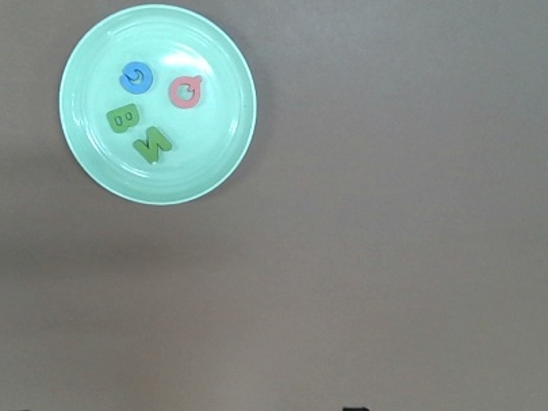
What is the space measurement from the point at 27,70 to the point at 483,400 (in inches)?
26.34

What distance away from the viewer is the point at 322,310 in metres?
0.63

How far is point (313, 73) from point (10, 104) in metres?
0.32

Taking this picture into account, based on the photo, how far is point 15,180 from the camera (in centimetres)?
54.8

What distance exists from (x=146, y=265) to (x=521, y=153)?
0.44 meters

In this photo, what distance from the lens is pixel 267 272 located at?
23.88 inches

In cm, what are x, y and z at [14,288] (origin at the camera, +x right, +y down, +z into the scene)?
(-30.1, 9.6, 57.6)

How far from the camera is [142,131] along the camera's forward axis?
54.8 cm

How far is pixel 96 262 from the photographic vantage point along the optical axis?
580mm

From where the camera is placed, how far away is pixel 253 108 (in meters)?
0.54

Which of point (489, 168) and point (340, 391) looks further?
point (340, 391)

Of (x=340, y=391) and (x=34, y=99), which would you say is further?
(x=340, y=391)

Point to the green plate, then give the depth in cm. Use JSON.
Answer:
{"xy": [219, 160], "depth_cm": 55.7}

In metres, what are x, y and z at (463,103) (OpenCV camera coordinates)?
(0.201, -0.109, 0.586)

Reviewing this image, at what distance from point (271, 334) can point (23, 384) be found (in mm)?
311

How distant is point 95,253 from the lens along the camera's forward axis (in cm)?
57.8

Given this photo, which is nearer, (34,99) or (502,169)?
(34,99)

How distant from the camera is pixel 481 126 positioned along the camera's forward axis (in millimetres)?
594
